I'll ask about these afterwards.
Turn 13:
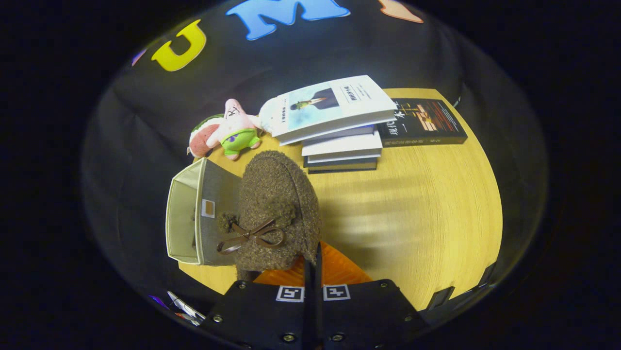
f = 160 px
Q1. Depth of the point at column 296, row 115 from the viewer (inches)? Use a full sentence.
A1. The point at column 296, row 115 is at a depth of 11.8 inches.

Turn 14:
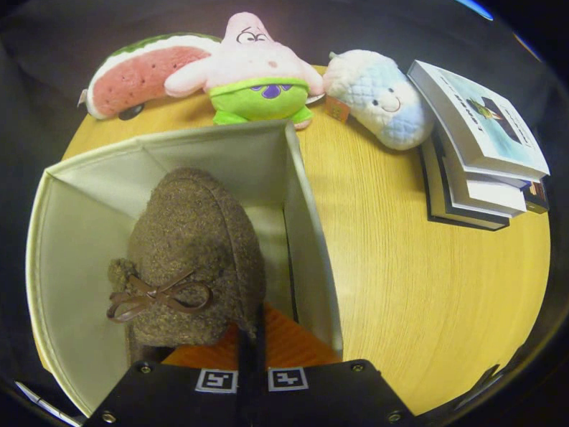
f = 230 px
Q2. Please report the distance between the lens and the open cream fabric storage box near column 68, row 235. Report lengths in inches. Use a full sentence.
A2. The image puts the open cream fabric storage box near column 68, row 235 at a depth of 5.2 inches.

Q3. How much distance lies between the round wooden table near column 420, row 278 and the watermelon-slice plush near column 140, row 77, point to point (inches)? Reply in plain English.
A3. Straight-line distance, the round wooden table near column 420, row 278 to the watermelon-slice plush near column 140, row 77: 20.8 inches.

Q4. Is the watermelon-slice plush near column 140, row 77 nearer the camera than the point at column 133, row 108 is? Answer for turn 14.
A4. yep

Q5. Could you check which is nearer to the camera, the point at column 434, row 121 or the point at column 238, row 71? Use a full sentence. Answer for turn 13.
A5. The point at column 434, row 121 and the point at column 238, row 71 differ in depth, and the closer of them is the point at column 434, row 121.

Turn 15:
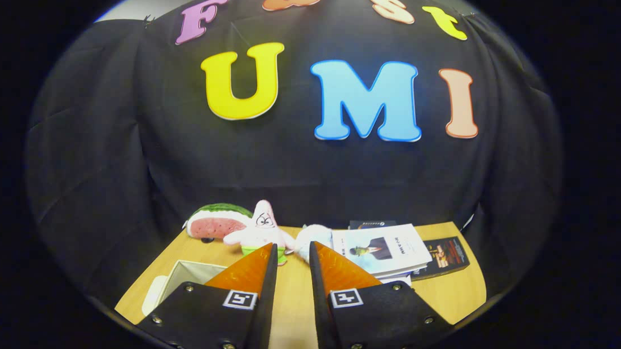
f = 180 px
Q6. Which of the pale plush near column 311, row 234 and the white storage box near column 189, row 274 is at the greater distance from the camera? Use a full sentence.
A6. Of the two, the pale plush near column 311, row 234 and the white storage box near column 189, row 274, the farther is the pale plush.

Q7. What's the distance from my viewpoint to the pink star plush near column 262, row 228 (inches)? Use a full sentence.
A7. The camera sees the pink star plush near column 262, row 228 at a depth of 21.1 inches.

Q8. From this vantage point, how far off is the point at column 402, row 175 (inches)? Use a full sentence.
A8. The point at column 402, row 175 has a depth from the camera of 24.3 inches.

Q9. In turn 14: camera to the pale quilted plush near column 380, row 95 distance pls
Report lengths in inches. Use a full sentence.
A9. In camera coordinates, the pale quilted plush near column 380, row 95 has a depth of 9.9 inches.

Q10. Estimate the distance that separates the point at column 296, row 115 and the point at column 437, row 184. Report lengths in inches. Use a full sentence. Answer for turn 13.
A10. The direct distance between the point at column 296, row 115 and the point at column 437, row 184 works out to 13.9 inches.

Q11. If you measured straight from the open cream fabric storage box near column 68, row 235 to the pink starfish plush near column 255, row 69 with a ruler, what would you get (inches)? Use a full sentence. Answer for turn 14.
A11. The open cream fabric storage box near column 68, row 235 and the pink starfish plush near column 255, row 69 are 11.0 inches apart.

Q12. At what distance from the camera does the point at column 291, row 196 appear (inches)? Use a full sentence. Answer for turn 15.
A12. The estimated depth of the point at column 291, row 196 from the camera is 27.2 inches.

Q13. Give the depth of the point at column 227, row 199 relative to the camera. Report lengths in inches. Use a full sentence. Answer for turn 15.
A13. Measured from the camera, the point at column 227, row 199 is 28.6 inches away.

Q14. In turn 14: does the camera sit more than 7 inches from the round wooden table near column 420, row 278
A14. yep

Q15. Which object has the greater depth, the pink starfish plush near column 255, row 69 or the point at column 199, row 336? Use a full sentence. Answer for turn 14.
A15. Comparing the pink starfish plush near column 255, row 69 with the point at column 199, row 336, the object at greater depth is the pink starfish plush near column 255, row 69.

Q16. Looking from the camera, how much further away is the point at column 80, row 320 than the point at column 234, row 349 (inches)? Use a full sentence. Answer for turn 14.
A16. Measured from the camera, the point at column 80, row 320 sits behind the point at column 234, row 349 by 1.2 inches.

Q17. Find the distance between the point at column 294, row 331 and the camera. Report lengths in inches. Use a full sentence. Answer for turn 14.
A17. The image puts the point at column 294, row 331 at a depth of 4.1 inches.

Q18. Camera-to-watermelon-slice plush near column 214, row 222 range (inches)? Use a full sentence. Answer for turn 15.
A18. Along the camera's viewing axis, the watermelon-slice plush near column 214, row 222 is 21.9 inches out.

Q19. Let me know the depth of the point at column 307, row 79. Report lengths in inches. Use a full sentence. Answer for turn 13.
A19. The camera's distance to the point at column 307, row 79 comes out to 18.3 inches.

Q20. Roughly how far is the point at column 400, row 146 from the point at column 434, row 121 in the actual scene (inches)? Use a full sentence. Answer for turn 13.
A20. From the point at column 400, row 146 to the point at column 434, row 121 it is 5.4 inches.

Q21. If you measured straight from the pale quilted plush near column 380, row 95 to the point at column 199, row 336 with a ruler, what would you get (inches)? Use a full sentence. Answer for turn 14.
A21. The distance of the pale quilted plush near column 380, row 95 from the point at column 199, row 336 is about 13.2 inches.

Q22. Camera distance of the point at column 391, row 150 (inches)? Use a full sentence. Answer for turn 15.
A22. The estimated depth of the point at column 391, row 150 from the camera is 23.0 inches.

